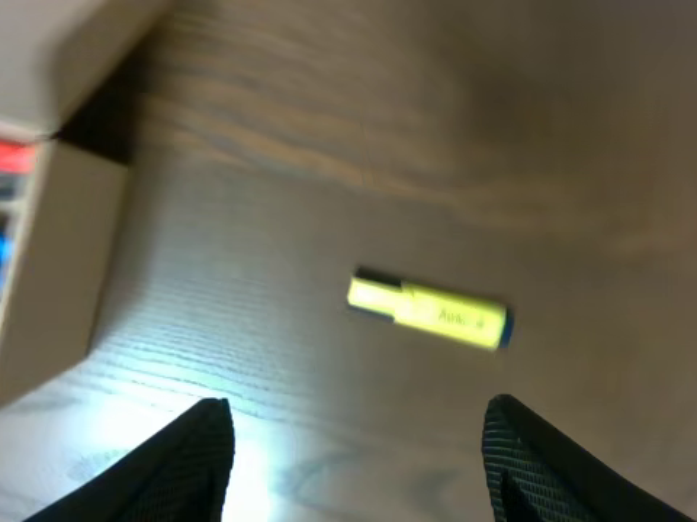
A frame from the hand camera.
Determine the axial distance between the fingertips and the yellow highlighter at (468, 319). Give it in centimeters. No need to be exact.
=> Looks like 20 cm.
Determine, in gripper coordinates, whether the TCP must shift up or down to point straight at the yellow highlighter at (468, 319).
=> Go down.
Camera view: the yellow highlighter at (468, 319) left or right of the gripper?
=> Right for the yellow highlighter at (468, 319).
